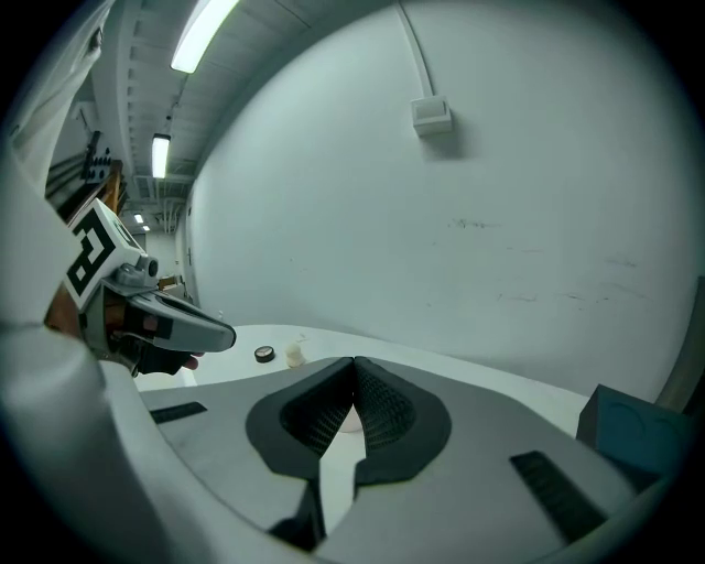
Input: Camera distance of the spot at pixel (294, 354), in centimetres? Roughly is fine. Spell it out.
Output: Thirty-five centimetres.
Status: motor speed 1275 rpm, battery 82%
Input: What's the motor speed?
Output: 1275 rpm
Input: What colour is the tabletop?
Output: white
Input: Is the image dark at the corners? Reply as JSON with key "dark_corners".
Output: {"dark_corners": true}
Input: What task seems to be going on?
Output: handling small objects on a table with hand-held grippers
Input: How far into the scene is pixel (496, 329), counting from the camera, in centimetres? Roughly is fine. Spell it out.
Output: Thirty centimetres.
